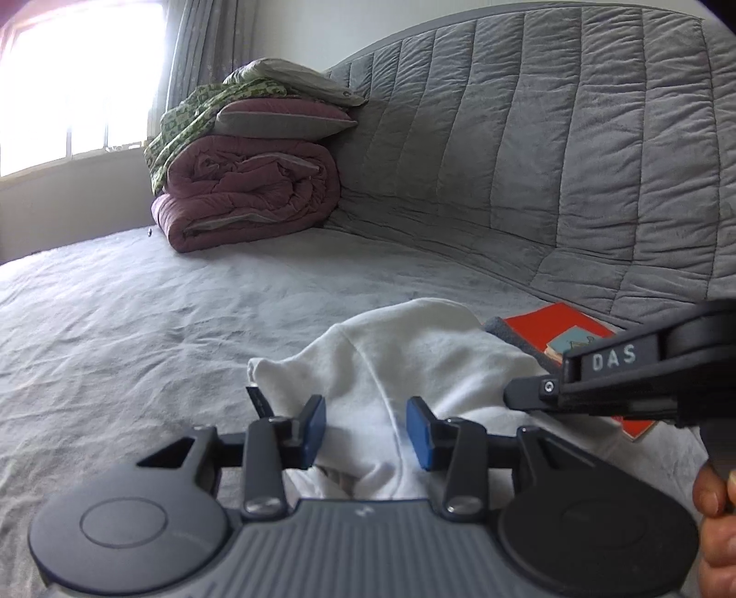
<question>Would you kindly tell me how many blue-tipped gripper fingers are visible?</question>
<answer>There are two blue-tipped gripper fingers visible.</answer>
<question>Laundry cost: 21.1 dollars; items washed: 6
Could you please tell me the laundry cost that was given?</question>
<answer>The laundry cost given is 21.1 dollars.</answer>
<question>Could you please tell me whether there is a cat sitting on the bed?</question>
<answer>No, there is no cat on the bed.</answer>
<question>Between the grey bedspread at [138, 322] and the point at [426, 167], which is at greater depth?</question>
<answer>The point at [426, 167] is more distant.</answer>
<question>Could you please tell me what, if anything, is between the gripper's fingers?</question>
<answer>A piece of white fabric, which looks like a garment, is between the gripper's fingers.</answer>
